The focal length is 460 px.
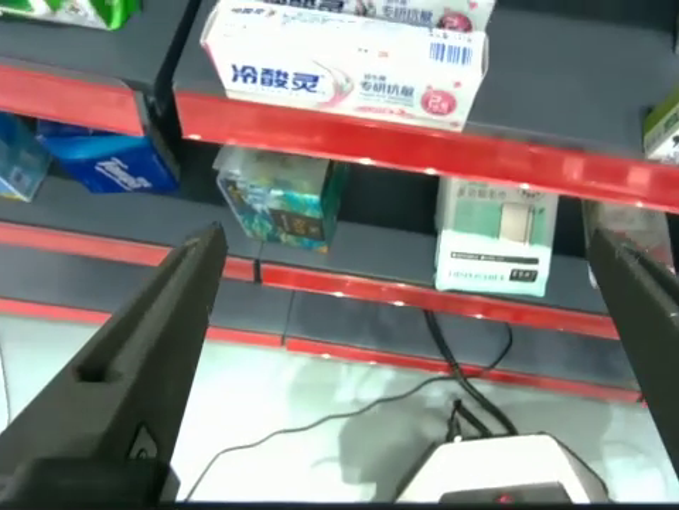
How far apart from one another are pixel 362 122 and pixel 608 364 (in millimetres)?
1023

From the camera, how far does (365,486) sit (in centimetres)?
111.2

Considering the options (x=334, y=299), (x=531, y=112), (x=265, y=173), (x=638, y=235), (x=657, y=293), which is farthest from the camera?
(x=334, y=299)

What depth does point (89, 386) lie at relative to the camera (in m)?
0.08

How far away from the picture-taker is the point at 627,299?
106 millimetres

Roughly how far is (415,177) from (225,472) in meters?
0.84

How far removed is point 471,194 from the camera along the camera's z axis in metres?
0.69

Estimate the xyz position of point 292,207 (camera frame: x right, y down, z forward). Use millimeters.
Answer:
(-59, -61, 612)

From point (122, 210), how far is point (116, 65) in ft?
1.47

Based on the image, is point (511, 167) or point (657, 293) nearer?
point (657, 293)

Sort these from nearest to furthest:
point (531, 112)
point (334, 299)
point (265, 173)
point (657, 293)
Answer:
point (657, 293)
point (531, 112)
point (265, 173)
point (334, 299)

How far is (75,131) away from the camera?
0.67 metres

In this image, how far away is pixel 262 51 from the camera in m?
0.33

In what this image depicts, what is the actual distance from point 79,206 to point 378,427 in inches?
31.74

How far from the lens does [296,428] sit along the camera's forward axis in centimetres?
115.3

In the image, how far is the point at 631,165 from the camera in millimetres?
353

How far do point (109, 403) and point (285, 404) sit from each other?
115.1 cm

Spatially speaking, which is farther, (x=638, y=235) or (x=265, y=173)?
(x=638, y=235)

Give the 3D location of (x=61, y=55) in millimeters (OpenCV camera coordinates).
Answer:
(-217, -156, 384)

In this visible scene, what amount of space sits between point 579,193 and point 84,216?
2.417 ft

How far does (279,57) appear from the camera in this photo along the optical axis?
32.7cm

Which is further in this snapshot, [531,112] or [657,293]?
[531,112]

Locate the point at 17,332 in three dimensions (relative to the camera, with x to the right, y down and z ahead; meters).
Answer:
(-0.833, 0.202, 1.271)
